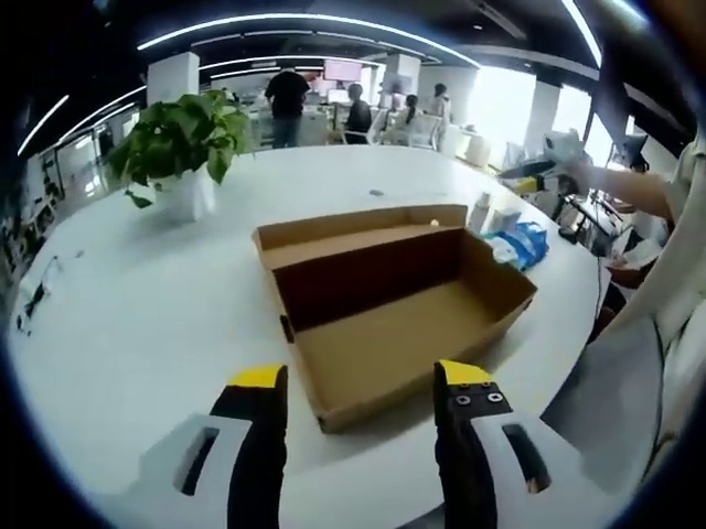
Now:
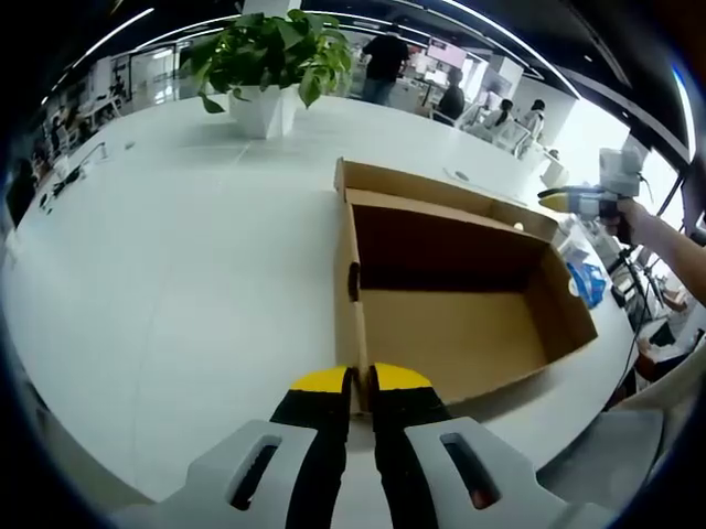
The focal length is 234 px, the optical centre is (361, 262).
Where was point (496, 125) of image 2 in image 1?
[407, 123]
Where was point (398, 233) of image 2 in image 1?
[318, 277]
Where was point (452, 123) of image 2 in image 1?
[365, 138]
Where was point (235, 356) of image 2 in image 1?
hidden
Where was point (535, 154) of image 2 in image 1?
[453, 137]
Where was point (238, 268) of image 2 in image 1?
[208, 345]
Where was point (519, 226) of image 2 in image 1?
[434, 223]
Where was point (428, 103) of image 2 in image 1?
[338, 123]
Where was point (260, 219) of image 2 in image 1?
[212, 299]
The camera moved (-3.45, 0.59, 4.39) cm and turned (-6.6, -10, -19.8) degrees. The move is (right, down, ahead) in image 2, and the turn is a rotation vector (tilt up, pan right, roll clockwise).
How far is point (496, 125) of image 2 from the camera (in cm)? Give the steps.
In image 1: (407, 123)
Lens distortion: too large to triangulate
Depth by eye ≈ 225.5 cm
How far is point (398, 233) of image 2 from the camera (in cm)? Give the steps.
In image 1: (318, 277)
Lens distortion: small
Without the rotation = (318, 277) rotated by (6.6, 10, 19.8) degrees = (361, 242)
Disparity in x = 361 − 398 = -37 px
Pixels from centre = 361 − 361 = 0 px
Depth = (focal length × move right − pixels from centre × move ahead) ÷ disparity = (234 × (-3.45) − 0 × 4.39) ÷ (-37) = (-807.3 − 0) ÷ (-37) = -807.3 ÷ (-37) = 21.8 cm
